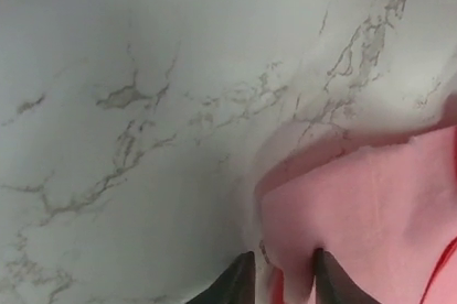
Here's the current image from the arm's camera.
1. Along the gripper's pointing direction, would the pink t-shirt near (425, 231) lie beyond a 1 centimetre advance? Yes or no?
yes
2. Right or left: which way to slide the gripper toward the pink t-shirt near (425, 231)?
right
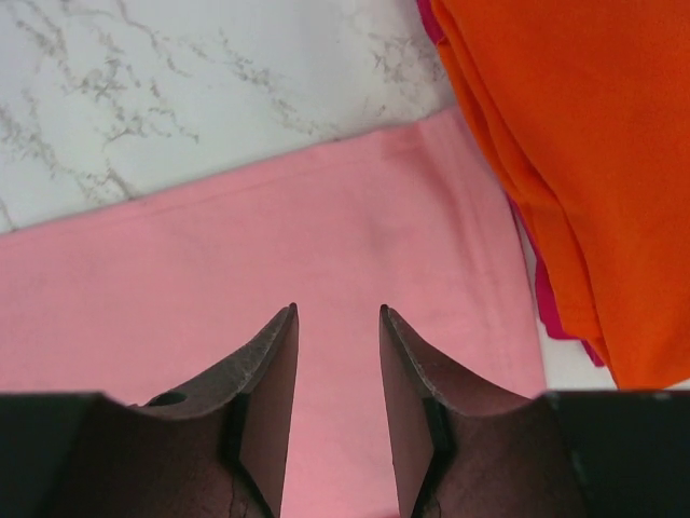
3. Along the gripper's pointing direction, would the orange t-shirt near (561, 141) lie beyond a 10 centimetres advance? Yes or no?
no
4. Right or left: which way to slide the gripper toward the orange t-shirt near (561, 141)?
right
